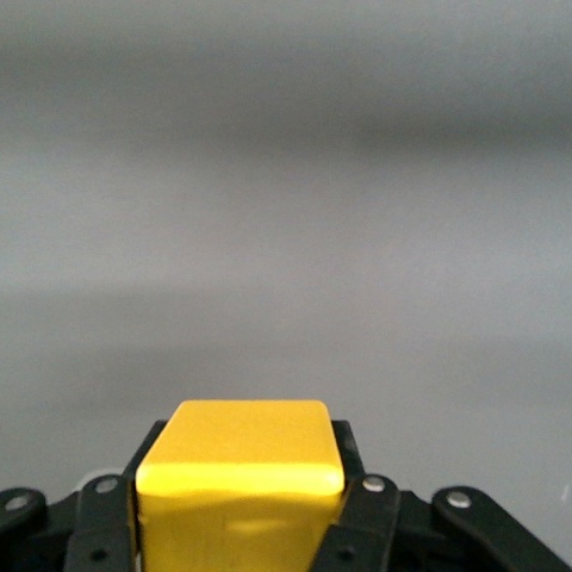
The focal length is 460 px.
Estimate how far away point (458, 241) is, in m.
0.394
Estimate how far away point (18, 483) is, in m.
0.457
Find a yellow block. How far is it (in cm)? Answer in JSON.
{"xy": [241, 477], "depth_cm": 10.5}
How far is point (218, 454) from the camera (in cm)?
11.2
